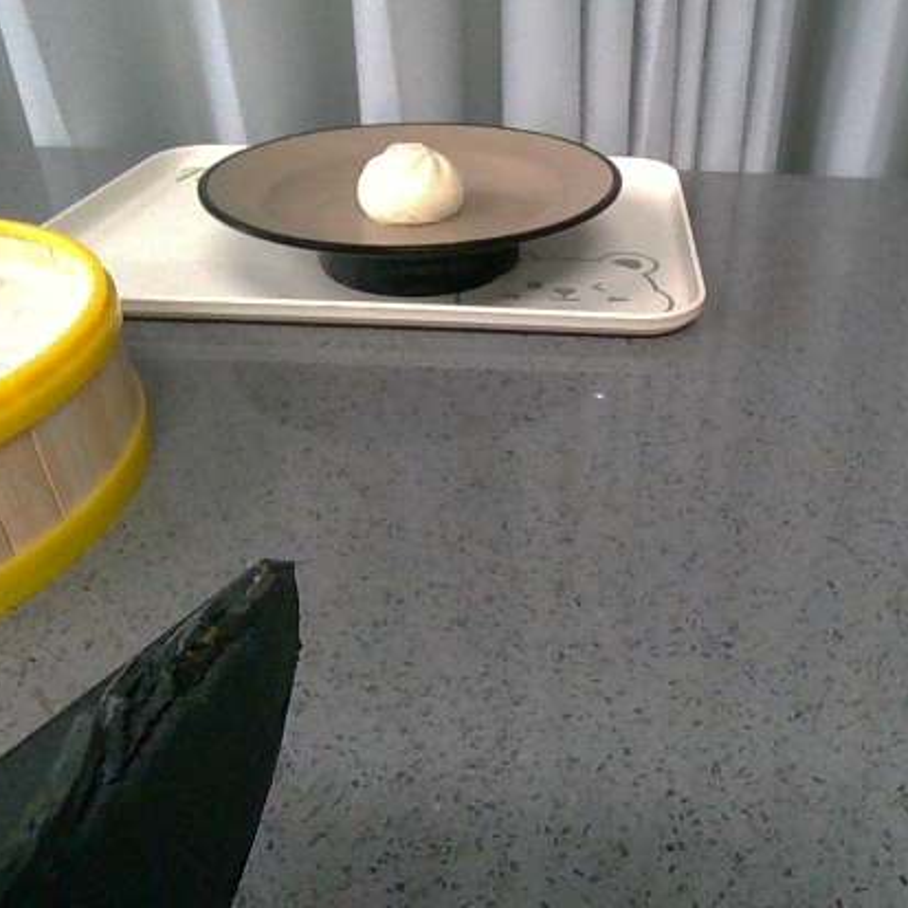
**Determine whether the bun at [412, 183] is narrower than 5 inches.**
yes

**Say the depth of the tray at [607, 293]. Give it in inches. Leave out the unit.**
18.4

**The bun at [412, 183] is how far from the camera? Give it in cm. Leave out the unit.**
46.5

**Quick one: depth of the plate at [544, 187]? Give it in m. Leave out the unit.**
0.519

